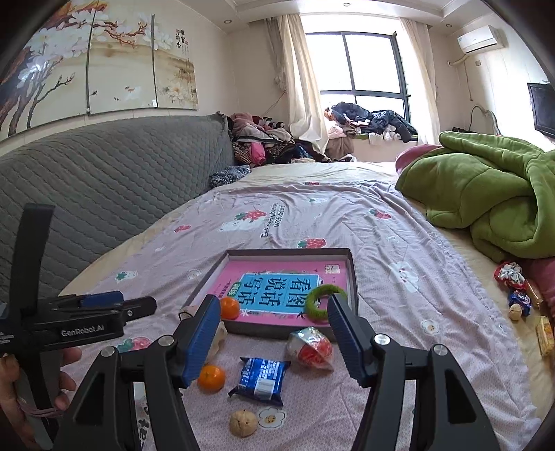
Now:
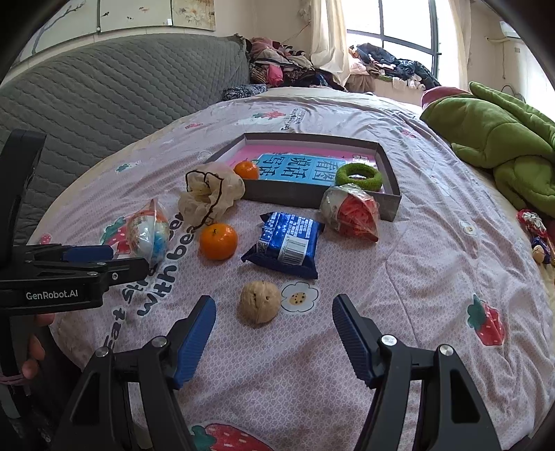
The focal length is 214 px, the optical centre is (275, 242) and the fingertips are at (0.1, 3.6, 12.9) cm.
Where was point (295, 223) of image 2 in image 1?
[265, 367]
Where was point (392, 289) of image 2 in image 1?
[343, 407]
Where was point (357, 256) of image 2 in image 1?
[316, 384]
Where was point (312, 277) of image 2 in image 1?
[280, 405]
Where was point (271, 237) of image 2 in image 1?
[247, 381]
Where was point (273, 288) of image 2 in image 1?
[250, 416]
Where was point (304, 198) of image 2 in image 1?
[277, 332]
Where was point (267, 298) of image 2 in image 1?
[246, 423]
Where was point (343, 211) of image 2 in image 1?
[302, 356]
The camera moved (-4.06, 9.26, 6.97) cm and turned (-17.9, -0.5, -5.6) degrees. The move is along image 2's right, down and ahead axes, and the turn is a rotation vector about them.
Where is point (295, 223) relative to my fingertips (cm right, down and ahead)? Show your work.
Match in image 1: (265, 367)
Lens distortion: too large to triangulate
Estimated depth ≈ 20.3 cm
Right of the camera = (x - centre x) × depth / focal length = (295 - 275) × 20.3 / 214 = 1.9 cm
Down from the camera = (y - centre y) × depth / focal length = (223 - 242) × 20.3 / 214 = -1.8 cm
Offset = (right, down, depth) - fingertips = (1.9, -1.8, 20.3) - (0.1, 3.6, 12.9) = (1.8, -5.4, 7.4) cm
If I closed now, would that point be between the fingertips? no
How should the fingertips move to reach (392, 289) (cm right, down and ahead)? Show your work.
Match in image 1: (343, 407)
Lens distortion: large, but it has little effect on this depth
With the camera's turn undone = (343, 407) rotated by (17.9, 0.5, 5.6) degrees = (323, 324)
Parallax in x = 323 - 392 = -69 px
Pixels from centre = 323 - 275 = 48 px
Depth = (focal length × move right - pixels from centre × move ahead) / parallax = (214 × (-4.06) - 48 × 6.97) / (-69) = (-868.84 - 334.56) / (-69) = -1203.4 / (-69) = 17.4 cm
Right of the camera ≈ 10.9 cm
Down from the camera ≈ 4.3 cm
Offset = (right, down, depth) - fingertips = (10.9, 4.3, 17.4) - (0.1, 3.6, 12.9) = (10.8, 0.7, 4.5) cm
If I closed now, would that point be between the fingertips? no
